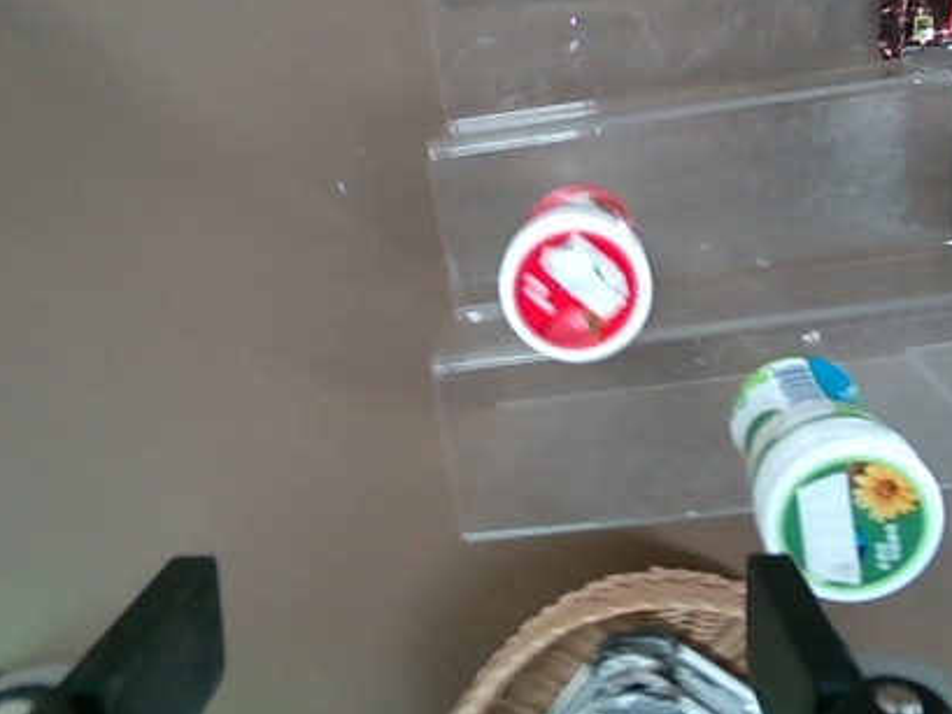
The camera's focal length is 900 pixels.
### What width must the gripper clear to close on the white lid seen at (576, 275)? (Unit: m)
0.054 metres.

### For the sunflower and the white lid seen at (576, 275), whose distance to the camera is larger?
The white lid.

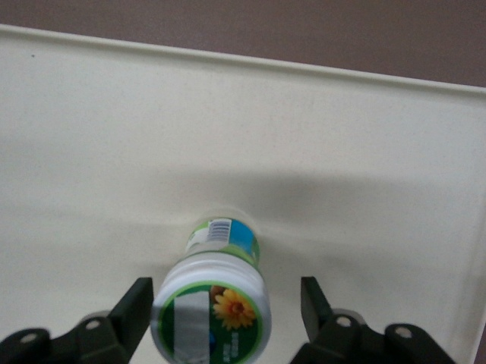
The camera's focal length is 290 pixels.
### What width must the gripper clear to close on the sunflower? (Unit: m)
0.014 metres.

